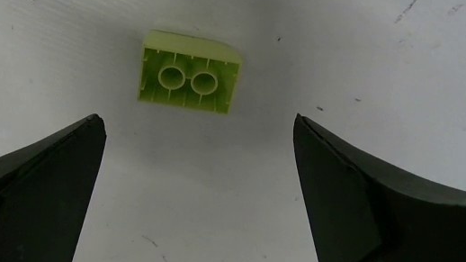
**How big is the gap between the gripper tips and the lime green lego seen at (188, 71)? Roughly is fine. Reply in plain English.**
Straight-line range from the fingertips to the lime green lego seen at (188, 71): 3cm.

